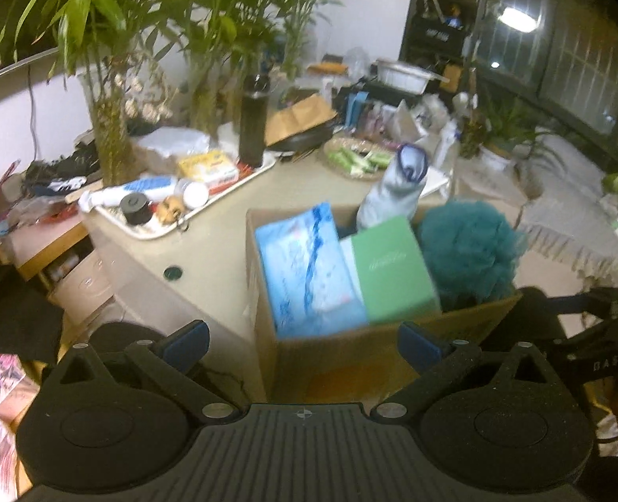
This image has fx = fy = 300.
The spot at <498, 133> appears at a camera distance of 150.1 cm.
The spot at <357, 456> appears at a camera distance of 4.5 cm.
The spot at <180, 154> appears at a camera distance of 60.2 cm.
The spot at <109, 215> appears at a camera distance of 47.8 cm.
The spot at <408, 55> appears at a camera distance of 131.8 cm.
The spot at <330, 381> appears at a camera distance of 23.6 cm.
